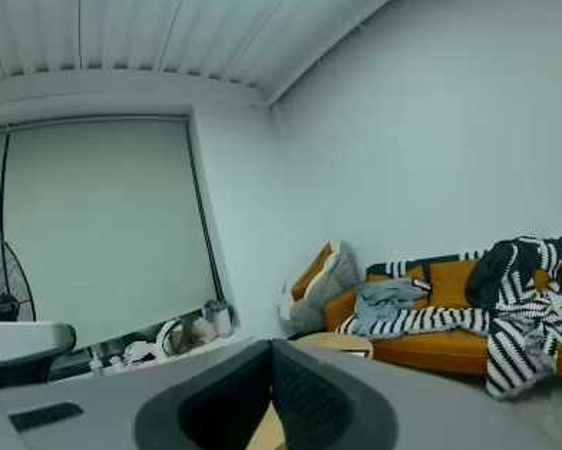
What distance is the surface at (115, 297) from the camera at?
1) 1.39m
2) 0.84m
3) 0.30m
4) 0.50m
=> 1
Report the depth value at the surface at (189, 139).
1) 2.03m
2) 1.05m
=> 1
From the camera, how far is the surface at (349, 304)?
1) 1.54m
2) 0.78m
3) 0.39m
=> 1
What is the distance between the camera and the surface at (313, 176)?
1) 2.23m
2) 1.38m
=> 1
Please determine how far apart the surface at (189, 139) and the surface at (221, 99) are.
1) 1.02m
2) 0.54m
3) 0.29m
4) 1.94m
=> 2
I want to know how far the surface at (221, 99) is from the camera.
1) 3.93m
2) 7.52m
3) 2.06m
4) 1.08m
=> 3
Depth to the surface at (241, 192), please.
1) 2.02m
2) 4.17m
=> 1
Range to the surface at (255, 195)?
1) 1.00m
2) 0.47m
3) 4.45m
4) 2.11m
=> 4
